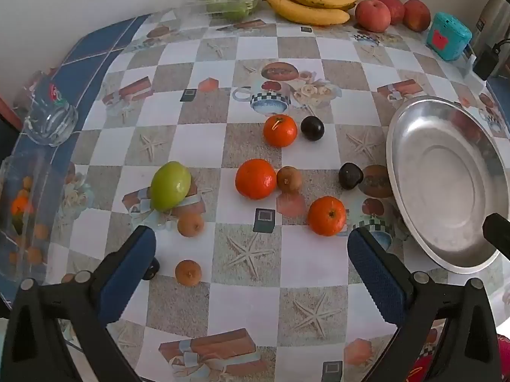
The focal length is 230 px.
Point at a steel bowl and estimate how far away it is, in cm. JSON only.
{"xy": [445, 167], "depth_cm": 22.9}
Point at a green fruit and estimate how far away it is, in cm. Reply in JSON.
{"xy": [170, 184], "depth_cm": 21.8}
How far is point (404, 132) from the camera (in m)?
0.249
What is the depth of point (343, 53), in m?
0.331
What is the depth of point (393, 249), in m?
0.196
